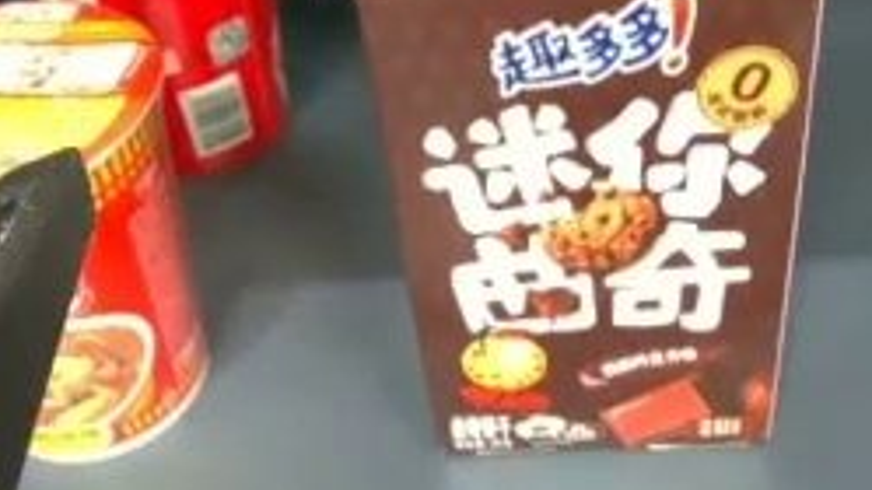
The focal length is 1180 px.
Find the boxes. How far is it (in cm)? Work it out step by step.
Position in the image: (593, 159)
Endpoints: (391, 164), (807, 147)
Span in pixels = √((807 - 391)² + (164 - 147)²) = 416 px
Physical span ≈ 8.8 cm
Distance from the camera = focal length × physical span / span in pixels = 1180 × 8.8 / 416 = 25.0 cm
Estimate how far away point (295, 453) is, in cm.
32.8
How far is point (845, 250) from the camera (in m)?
0.36
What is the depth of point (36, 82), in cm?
28.8
